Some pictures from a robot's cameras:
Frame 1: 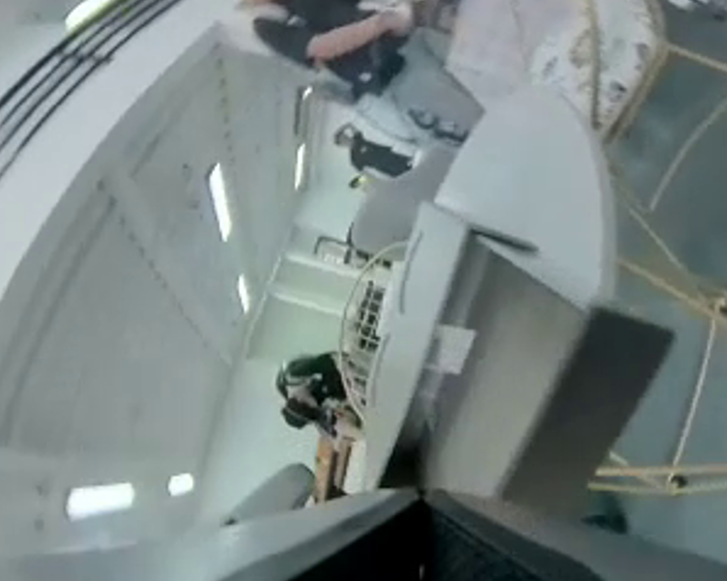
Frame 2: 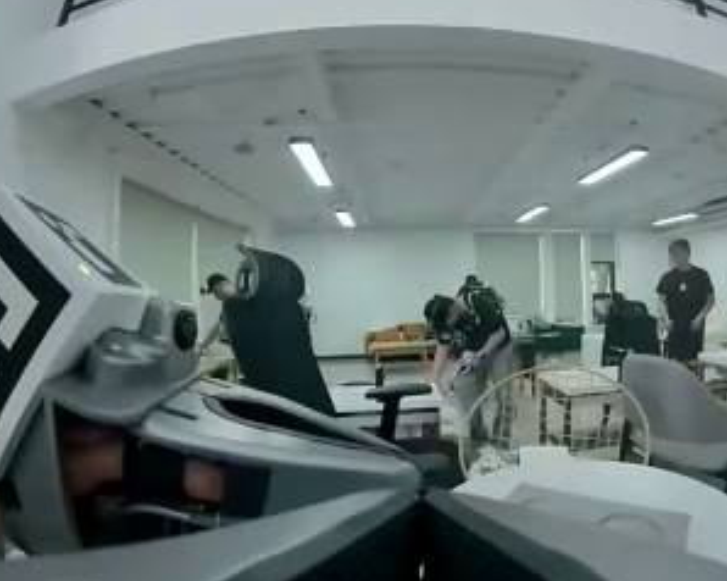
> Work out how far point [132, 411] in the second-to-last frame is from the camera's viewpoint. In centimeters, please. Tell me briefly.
Roughly 358 cm.
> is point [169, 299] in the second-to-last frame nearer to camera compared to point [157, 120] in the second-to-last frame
No
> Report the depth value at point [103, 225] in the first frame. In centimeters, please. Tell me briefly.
253 cm or so.
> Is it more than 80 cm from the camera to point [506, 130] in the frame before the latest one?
No
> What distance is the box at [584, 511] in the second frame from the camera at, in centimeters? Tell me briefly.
Roughly 36 cm.
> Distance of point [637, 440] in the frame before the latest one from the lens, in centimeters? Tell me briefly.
Maybe 70 cm.
